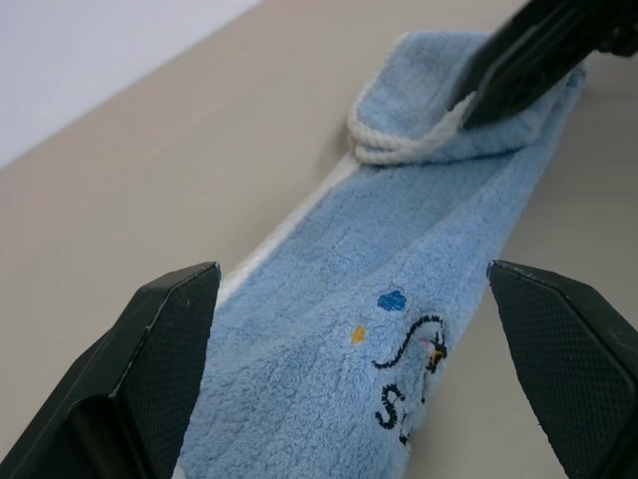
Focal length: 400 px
Please report the distance between the lens and the surface at [336, 328]. (Unit: centimeters)
13.8 centimeters.
the depth at the surface at [170, 321], in centimeters?
7.3 centimeters.
What's the z-distance of the surface at [366, 127] from the camera, in centimeters?
23.1 centimeters.
30 centimeters: is the surface at [236, 355] farther than that from the camera?
Nope.
What's the camera's distance to the surface at [499, 198], in centimeters?
18.8 centimeters.
Does the surface at [405, 199] fall at a range of less than 30 centimeters from the camera?
Yep.
Depth estimate for the surface at [450, 41], please. (Unit: centimeters)
24.2 centimeters.
